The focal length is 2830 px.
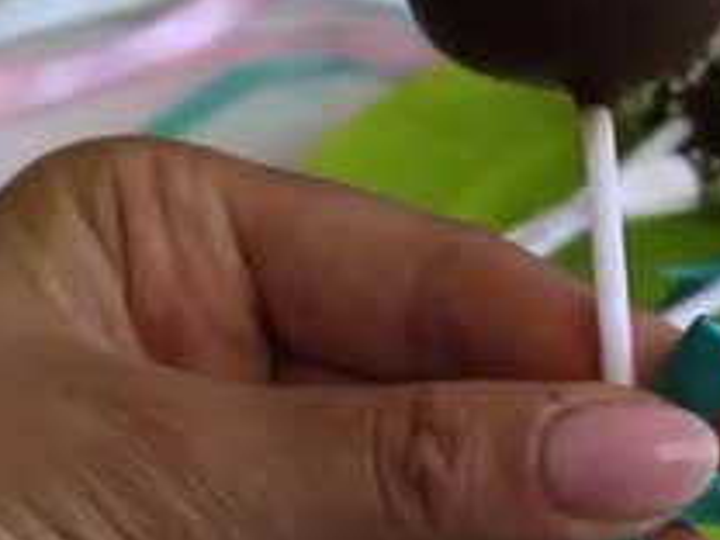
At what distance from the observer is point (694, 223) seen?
0.70 m

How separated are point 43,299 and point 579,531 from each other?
4.3 inches

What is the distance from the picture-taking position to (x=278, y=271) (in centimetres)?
55

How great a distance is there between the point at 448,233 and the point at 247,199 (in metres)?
0.04

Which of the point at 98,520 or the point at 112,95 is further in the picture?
the point at 112,95

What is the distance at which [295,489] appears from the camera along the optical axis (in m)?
0.45

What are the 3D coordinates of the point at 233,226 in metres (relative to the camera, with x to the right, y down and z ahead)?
(-0.02, -0.01, 0.54)

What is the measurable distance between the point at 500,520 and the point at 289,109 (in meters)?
0.30

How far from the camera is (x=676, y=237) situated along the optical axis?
698 mm

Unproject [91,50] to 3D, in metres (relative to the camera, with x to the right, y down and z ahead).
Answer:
(-0.07, -0.06, 0.75)

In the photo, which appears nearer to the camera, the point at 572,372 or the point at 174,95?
the point at 572,372

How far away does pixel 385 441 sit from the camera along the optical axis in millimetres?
451

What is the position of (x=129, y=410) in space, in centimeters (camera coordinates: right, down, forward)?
(-4, 2, 46)

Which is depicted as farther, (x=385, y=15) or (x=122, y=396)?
(x=385, y=15)

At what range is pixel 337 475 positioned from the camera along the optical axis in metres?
0.45

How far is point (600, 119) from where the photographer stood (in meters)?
0.48

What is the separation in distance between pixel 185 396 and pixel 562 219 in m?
0.22

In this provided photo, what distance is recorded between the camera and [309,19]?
2.52 ft

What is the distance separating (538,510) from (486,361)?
82 millimetres

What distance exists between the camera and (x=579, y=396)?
0.46 meters

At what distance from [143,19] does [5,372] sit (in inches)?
12.2
